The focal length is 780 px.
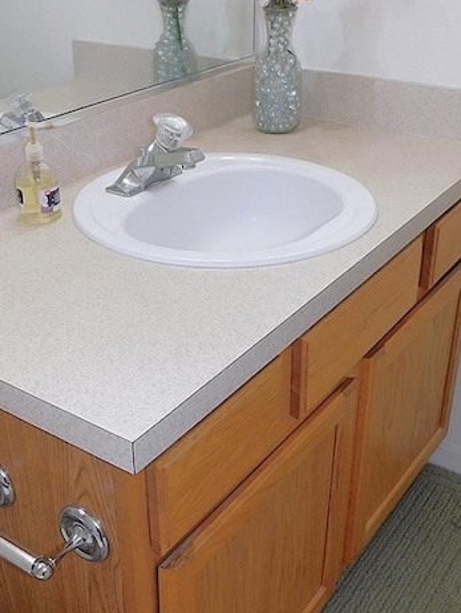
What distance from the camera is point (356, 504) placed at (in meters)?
1.42

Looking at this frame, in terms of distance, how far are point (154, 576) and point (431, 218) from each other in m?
0.75

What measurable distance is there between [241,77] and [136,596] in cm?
119

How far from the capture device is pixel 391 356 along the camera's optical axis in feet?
4.44

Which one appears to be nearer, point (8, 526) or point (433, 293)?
point (8, 526)

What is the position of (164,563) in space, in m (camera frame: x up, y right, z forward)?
(-0.30, -0.08, 0.91)

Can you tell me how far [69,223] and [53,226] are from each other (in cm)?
3

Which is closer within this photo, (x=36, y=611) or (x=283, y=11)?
(x=36, y=611)

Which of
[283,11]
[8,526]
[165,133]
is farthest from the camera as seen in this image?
[283,11]

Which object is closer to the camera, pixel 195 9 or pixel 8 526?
pixel 8 526

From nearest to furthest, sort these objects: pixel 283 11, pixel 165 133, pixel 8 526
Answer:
1. pixel 8 526
2. pixel 165 133
3. pixel 283 11

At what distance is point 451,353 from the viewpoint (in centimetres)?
173

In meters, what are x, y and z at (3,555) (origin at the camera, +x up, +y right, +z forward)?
(-0.30, -0.27, 0.93)

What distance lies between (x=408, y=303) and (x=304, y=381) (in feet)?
1.30

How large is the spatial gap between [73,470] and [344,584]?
3.23 feet

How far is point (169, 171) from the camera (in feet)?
4.40

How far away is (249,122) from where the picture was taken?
1.71 meters

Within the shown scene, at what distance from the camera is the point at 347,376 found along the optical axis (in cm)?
123

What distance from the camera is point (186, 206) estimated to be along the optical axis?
141 centimetres

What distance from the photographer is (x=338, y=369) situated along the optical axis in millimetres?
1171

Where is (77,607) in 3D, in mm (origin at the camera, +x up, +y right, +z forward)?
(-377, -192, 991)

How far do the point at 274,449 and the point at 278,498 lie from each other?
0.09 meters

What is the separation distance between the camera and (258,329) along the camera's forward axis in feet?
3.10
